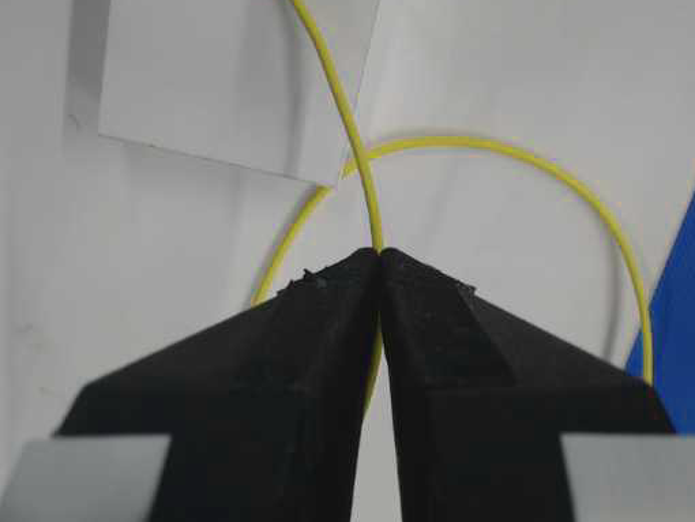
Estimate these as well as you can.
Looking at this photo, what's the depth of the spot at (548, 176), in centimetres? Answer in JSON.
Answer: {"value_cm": 21.2}
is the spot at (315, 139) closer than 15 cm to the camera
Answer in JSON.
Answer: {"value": false}
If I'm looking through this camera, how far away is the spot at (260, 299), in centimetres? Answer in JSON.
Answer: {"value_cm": 22.5}
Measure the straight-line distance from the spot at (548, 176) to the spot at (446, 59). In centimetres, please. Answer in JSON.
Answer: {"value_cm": 3.9}
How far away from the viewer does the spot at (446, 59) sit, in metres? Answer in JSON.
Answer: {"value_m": 0.200}
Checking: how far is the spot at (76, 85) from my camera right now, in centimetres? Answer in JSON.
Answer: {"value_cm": 20.4}
